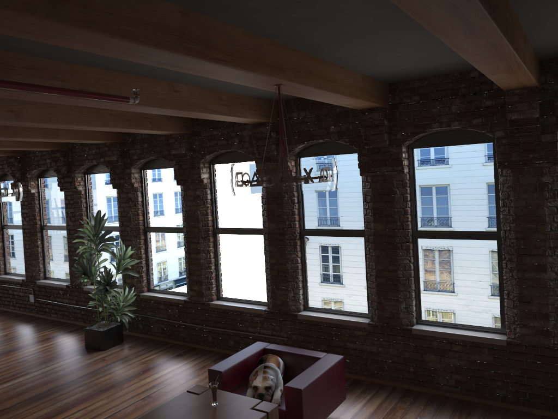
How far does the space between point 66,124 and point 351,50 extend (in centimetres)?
326

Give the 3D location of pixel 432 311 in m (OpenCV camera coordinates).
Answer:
(1.71, 1.39, 5.37)

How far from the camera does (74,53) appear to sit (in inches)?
135

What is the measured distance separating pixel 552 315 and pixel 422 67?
266cm

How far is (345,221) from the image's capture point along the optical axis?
593 cm

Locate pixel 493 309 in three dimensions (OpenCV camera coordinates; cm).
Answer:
(224, 127, 503)

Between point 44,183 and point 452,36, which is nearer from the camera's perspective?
point 452,36

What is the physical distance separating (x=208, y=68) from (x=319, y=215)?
11.4 ft

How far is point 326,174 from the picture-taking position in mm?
3370

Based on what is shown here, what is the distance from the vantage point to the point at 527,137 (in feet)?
14.9

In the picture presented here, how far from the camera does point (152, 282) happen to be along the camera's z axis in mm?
7810

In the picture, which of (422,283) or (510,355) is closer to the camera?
(510,355)

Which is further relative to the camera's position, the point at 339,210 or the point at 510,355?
the point at 339,210

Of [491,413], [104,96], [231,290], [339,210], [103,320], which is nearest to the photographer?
[104,96]

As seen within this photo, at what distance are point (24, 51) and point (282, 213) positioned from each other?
3.63m

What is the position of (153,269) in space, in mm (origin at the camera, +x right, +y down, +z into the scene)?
(-2026, 1331, 7787)

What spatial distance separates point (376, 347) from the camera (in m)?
5.58

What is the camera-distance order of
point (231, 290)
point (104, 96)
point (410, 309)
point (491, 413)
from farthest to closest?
point (231, 290) → point (410, 309) → point (491, 413) → point (104, 96)

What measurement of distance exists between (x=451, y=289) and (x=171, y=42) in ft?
13.4

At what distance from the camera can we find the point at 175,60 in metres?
2.73

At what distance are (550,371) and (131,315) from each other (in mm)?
5660

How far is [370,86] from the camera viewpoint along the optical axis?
4.87 m

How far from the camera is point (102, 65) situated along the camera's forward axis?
3813 mm
